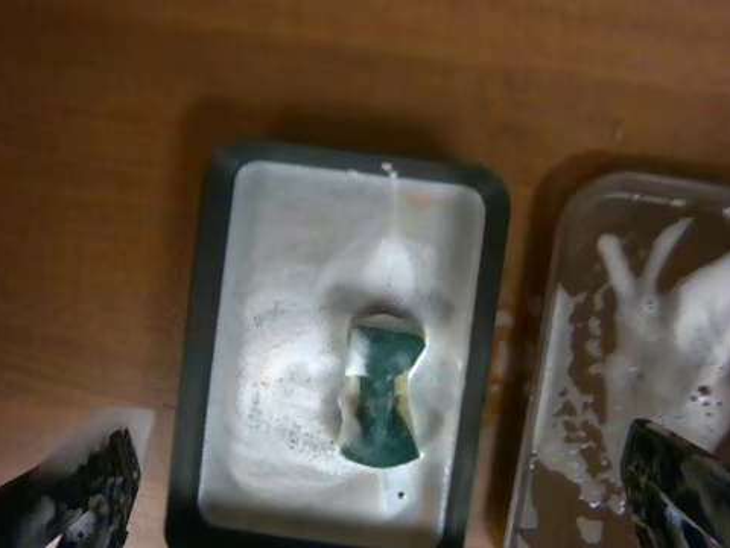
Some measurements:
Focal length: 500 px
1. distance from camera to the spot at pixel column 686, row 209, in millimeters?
Depth: 325 mm.
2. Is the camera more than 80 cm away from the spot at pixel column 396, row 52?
No
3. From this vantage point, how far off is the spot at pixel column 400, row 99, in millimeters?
It's about 339 mm away.
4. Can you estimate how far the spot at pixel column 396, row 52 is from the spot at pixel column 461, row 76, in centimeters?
~4.8 cm
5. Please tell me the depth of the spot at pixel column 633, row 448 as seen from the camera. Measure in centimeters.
Roughly 9.0 cm.
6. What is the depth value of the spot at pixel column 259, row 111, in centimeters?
Its depth is about 34.5 cm.
